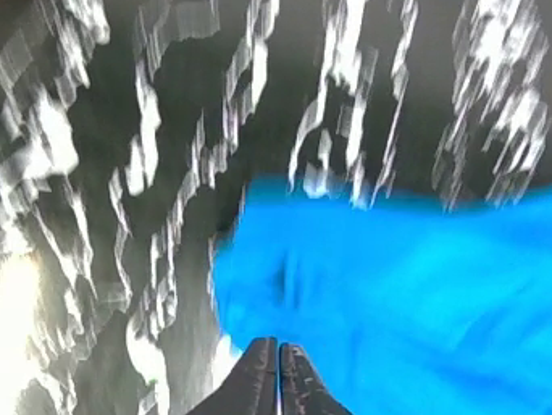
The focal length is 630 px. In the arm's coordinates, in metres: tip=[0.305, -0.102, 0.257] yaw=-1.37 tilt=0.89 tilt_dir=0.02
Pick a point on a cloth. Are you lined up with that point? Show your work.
Cloth: at (551, 330)
Going straight down, the gripper lands at: (194, 308)
Offset right in the image ≈ 0.230 m
Offset up in the image ≈ -0.014 m
Image right, in the arm's axes = (cos(yaw), sin(yaw)) = (cos(-1.37), sin(-1.37)) = (0.199, -0.980)
Image up, in the arm's axes = (-sin(yaw), cos(yaw)) = (0.980, 0.199)
Move = offset right × image right + offset up × image up = 0.230 × (0.199, -0.980) + (-0.014) × (0.980, 0.199) = (0.032, -0.228) m
Target = tip + move = (0.305, -0.102) + (0.032, -0.228) = (0.337, -0.330) m
Distance to move = √(0.032² + (-0.228)²) = 0.230 m
Lined up (within 0.02 m)? 0.230 ≥ 0.02, so no
